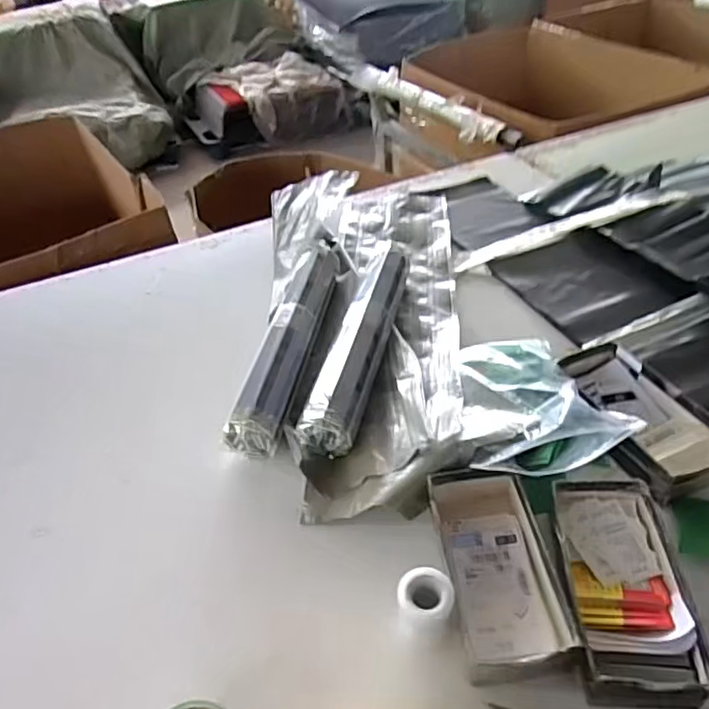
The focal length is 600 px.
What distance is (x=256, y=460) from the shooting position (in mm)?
803

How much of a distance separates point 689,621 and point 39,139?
7.289 feet

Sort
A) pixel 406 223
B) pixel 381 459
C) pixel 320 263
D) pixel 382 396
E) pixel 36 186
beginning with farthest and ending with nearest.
pixel 36 186 → pixel 406 223 → pixel 320 263 → pixel 382 396 → pixel 381 459

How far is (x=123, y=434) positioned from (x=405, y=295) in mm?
539

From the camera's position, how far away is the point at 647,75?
6.763 feet

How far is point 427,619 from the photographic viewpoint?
58.2 cm

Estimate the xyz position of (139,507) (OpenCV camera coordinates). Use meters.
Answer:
(-0.344, 0.245, 0.955)

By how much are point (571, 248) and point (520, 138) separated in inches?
24.89

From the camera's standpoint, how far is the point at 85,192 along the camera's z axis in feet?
7.150

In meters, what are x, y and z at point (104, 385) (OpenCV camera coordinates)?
(-0.441, 0.056, 1.052)

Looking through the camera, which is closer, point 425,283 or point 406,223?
point 425,283

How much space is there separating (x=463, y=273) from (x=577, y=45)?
1749mm

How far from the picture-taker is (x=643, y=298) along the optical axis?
101.9cm

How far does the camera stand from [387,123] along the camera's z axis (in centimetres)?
246.1

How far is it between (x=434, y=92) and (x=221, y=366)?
1.336m

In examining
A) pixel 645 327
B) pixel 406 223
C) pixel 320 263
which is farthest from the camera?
pixel 406 223

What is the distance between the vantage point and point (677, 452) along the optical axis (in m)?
0.757

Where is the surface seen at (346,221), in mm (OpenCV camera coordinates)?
(-18, -296, 1323)

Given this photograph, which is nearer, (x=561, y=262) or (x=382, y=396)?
(x=382, y=396)

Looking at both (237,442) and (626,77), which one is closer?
(237,442)

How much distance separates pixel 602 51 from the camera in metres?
2.258

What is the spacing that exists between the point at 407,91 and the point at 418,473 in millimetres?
1776

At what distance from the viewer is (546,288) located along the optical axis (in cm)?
109.4
